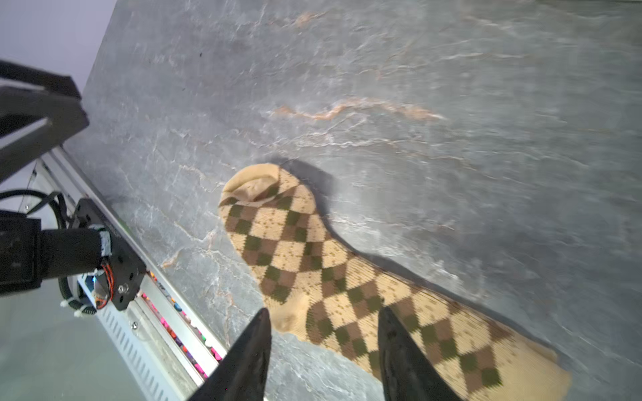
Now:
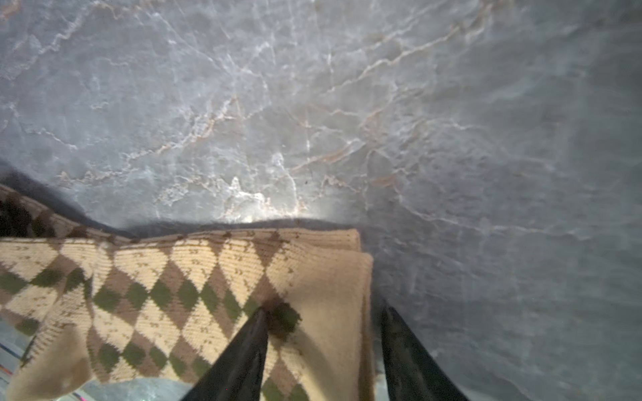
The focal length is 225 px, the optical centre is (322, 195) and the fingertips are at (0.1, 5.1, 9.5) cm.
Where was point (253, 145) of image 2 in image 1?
[461, 248]
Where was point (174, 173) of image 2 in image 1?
[396, 240]
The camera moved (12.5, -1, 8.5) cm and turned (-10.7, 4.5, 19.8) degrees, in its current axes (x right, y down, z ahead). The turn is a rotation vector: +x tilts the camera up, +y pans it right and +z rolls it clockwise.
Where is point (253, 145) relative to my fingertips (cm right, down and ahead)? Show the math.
In image 1: (461, 248)
Lens distortion: small
Corrected for the turn = (461, 248) rotated by (10.7, -4.5, -19.8) degrees = (439, 160)
Shift in x = 439 - 253 = 186 px
Pixels from centre = 439 - 322 = 117 px
Depth = (focal length * move right - pixels from centre * move ahead) / shift = (225 * 12.5 - 117 * 8.5) / 186 = (2812.5 - 994.5) / 186 = 1818 / 186 = 9.8 cm
Right of the camera ≈ -3.0 cm
Down from the camera ≈ -2.0 cm
From the fingertips = (right, down, depth) - fingertips = (-3.0, -2.0, 9.8) - (0.1, 5.1, 9.5) = (-3.1, -7.1, 0.3) cm
Would closing now pinch that exact spot? no
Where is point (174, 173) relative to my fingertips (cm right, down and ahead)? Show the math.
In image 1: (396, 240)
Lens distortion: small
Corrected for the turn = (396, 240) rotated by (10.7, -4.5, -19.8) degrees = (380, 174)
Shift in x = 380 - 174 = 206 px
Pixels from centre = 380 - 322 = 58 px
Depth = (focal length * move right - pixels from centre * move ahead) / shift = (225 * 12.5 - 58 * 8.5) / 206 = (2812.5 - 493) / 206 = 2319.5 / 206 = 11.3 cm
Right of the camera = (x - centre x) * depth / focal length = (174 - 322) * 11.3 / 225 = -7.4 cm
Down from the camera = (y - centre y) * depth / focal length = (173 - 195) * 11.3 / 225 = -1.1 cm
From the fingertips = (right, down, depth) - fingertips = (-7.4, -1.1, 11.3) - (0.1, 5.1, 9.5) = (-7.5, -6.2, 1.8) cm
Would closing now pinch that exact spot? no
